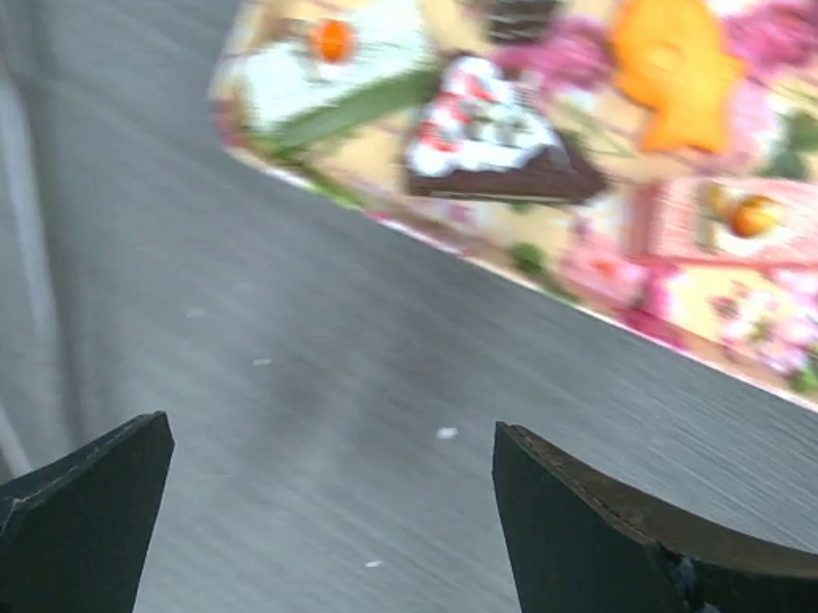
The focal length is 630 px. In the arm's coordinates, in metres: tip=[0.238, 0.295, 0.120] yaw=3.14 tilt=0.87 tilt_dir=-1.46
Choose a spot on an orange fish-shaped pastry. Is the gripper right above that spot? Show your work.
Orange fish-shaped pastry: pixel (678, 71)
Going straight down, the gripper lands at: (366, 403)
Offset right in the picture ≈ 0.110 m
Offset up in the picture ≈ 0.119 m
Picture right, in the arm's axes = (cos(yaw), sin(yaw)) = (cos(3.14), sin(3.14)) = (-1.000, 0.002)
Picture up, in the arm's axes = (-sin(yaw), cos(yaw)) = (-0.002, -1.000)
Move = offset right × picture right + offset up × picture up = 0.110 × (-1.000, 0.002) + 0.119 × (-0.002, -1.000) = (-0.110, -0.119) m
New position = tip + move = (0.238, 0.295) + (-0.110, -0.119) = (0.128, 0.176) m
Length of the move = √((-0.110)² + (-0.119)²) = 0.162 m
Lined up (within 0.02 m)? 0.162 ≥ 0.02, so no
